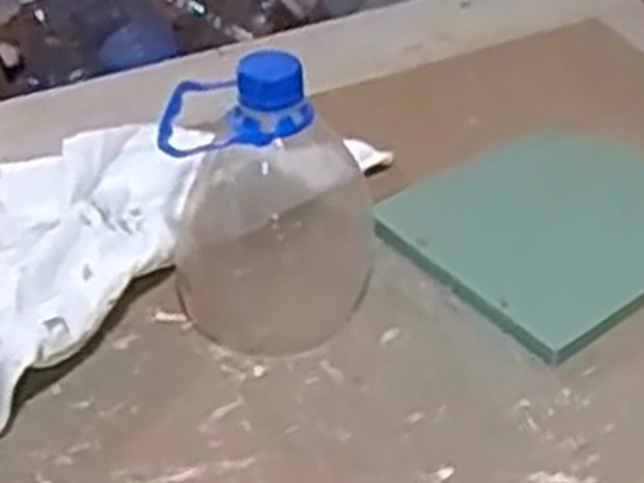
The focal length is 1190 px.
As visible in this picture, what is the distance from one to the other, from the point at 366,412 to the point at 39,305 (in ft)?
0.521

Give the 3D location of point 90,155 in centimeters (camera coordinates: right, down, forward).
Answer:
(-12.2, -4.6, 66.0)

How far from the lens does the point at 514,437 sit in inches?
21.91

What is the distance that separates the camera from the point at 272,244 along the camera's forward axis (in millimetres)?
656

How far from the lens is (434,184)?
68.2cm

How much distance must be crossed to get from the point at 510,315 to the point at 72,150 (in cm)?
25.0

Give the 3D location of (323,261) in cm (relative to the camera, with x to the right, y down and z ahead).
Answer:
(0.1, 1.1, 64.7)

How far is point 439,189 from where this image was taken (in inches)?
26.67

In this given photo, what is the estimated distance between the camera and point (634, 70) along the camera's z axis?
0.793 meters

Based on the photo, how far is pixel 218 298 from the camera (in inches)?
24.74

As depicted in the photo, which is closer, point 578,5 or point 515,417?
point 515,417

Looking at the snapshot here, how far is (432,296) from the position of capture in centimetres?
63.3

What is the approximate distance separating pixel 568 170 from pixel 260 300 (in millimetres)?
196

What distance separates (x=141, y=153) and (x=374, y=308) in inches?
6.33

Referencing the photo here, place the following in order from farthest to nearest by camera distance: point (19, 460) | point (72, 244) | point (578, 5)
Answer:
point (578, 5) → point (72, 244) → point (19, 460)

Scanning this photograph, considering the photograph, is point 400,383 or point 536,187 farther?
point 536,187

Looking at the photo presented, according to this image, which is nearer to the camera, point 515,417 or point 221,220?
point 515,417

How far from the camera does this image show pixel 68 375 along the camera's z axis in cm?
59.5

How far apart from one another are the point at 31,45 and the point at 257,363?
3.824ft

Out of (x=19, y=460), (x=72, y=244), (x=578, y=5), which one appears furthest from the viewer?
(x=578, y=5)

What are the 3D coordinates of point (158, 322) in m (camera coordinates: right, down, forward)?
(-0.082, 0.041, 0.624)

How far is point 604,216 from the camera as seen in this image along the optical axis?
2.158 feet

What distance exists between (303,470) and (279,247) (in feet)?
0.486
